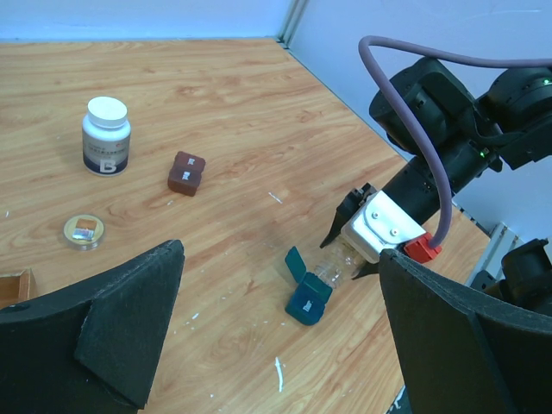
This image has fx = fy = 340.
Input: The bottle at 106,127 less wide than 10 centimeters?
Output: yes
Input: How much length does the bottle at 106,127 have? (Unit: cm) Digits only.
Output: 9.4
